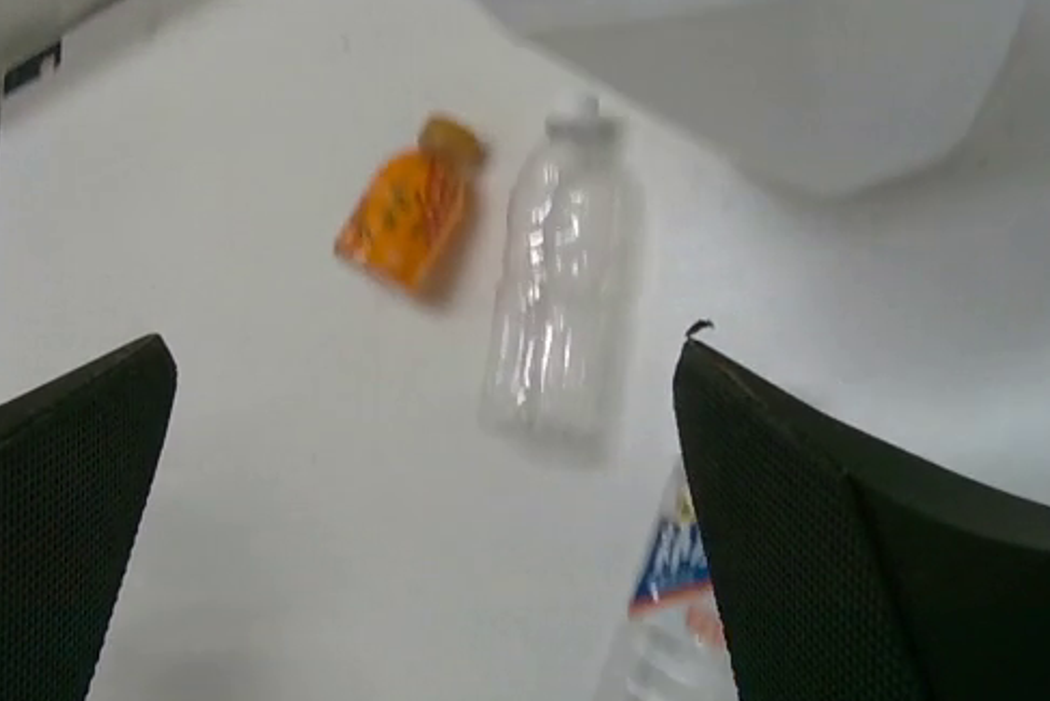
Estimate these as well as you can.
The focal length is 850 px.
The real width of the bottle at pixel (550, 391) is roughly 8 cm.
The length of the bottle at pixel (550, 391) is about 22 cm.
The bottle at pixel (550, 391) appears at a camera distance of 52 cm.
